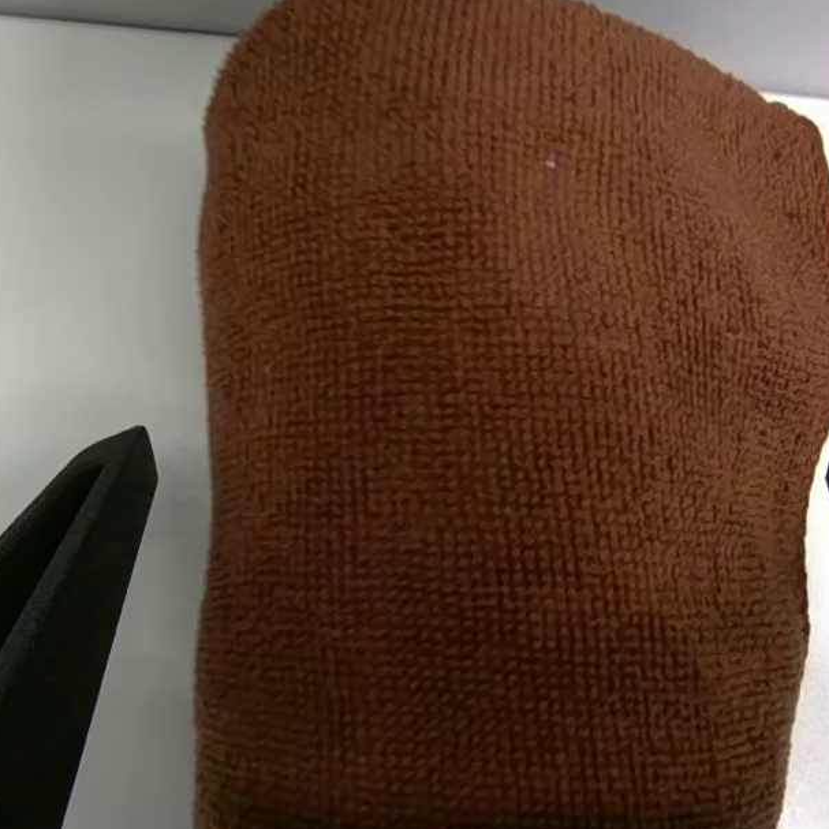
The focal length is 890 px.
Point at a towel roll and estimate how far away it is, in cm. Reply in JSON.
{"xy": [516, 515], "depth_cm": 8.5}
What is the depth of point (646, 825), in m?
0.08
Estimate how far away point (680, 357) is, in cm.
9.1
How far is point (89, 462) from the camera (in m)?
0.11
